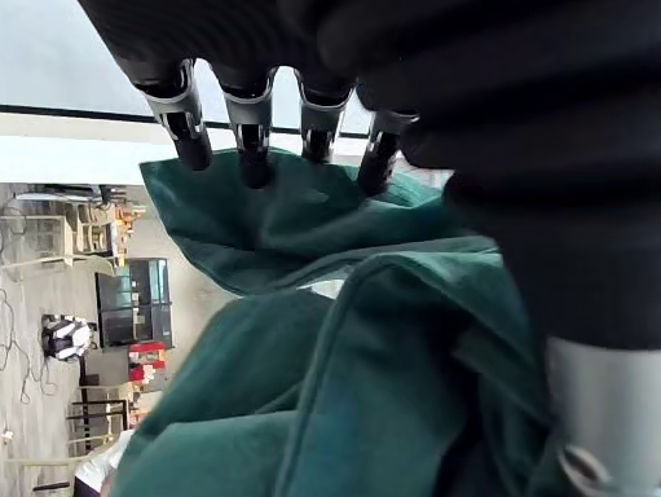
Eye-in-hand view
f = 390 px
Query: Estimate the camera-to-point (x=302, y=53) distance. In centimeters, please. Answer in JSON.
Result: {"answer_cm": 8.3}
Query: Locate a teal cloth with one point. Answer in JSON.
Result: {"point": [330, 408]}
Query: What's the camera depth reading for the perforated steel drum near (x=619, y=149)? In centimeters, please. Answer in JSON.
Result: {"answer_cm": null}
